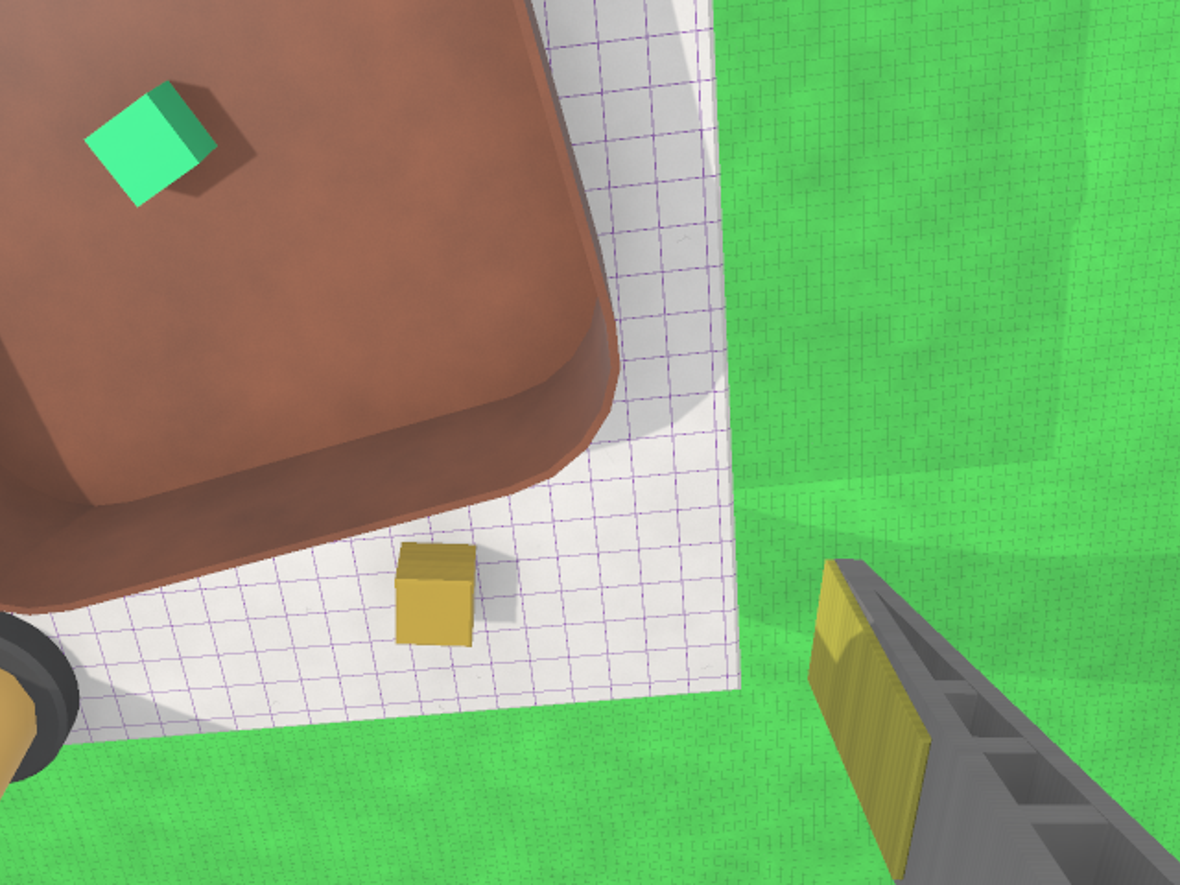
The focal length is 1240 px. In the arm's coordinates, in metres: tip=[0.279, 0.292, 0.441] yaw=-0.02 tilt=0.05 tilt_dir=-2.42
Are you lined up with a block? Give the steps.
Block: at (436, 594)
Going straight down, the gripper lands at: (478, 98)
Gap right in the image ~ -0.013 m
Gap up in the image ~ -0.197 m
Image right, in the arm's axes = (cos(yaw), sin(yaw)) = (cos(-0.02), sin(-0.02)) = (1.000, -0.020)
Image up, in the arm's axes = (-sin(yaw), cos(yaw)) = (0.020, 1.000)
Move = gap right * image right + gap up * image up = -0.013 * (1.000, -0.020) + (-0.197) * (0.020, 1.000) = (-0.017, -0.197) m
Target = tip + move = (0.279, 0.292) + (-0.017, -0.197) = (0.262, 0.095) m
Length of the move = sqrt((-0.017)**2 + (-0.197)**2) = 0.198 m
Lined up (within 0.02 m)? 0.198 >= 0.02, so no
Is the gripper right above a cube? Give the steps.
Cube: at (152, 142)
Going straight down, the gripper lands at: (478, 98)
Gap right in the image ~ -0.114 m
Gap up in the image ~ -0.013 m
Image right, in the arm's axes = (cos(yaw), sin(yaw)) = (cos(-0.02), sin(-0.02)) = (1.000, -0.020)
Image up, in the arm's axes = (-sin(yaw), cos(yaw)) = (0.020, 1.000)
Move = gap right * image right + gap up * image up = -0.114 * (1.000, -0.020) + (-0.013) * (0.020, 1.000) = (-0.114, -0.011) m
Target = tip + move = (0.279, 0.292) + (-0.114, -0.011) = (0.165, 0.281) m
Length of the move = sqrt((-0.114)**2 + (-0.011)**2) = 0.115 m
Lined up (within 0.02 m)? 0.115 >= 0.02, so no
